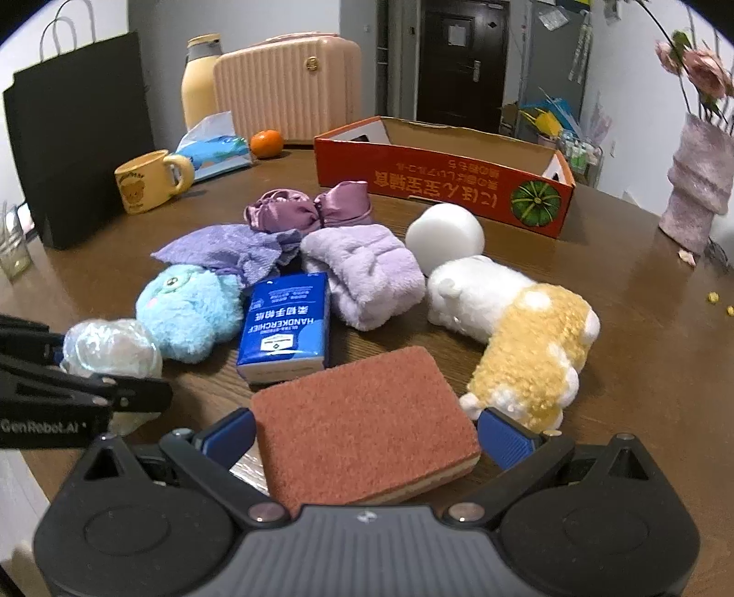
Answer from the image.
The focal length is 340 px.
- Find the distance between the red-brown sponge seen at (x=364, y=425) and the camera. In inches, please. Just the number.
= 5.4
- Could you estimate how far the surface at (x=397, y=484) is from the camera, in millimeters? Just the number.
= 120
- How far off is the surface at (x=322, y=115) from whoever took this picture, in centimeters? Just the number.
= 54.4
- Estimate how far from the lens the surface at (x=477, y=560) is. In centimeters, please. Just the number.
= 4.3
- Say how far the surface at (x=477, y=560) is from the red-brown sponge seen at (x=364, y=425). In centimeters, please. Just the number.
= 9.6
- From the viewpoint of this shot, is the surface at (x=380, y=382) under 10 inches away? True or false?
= true
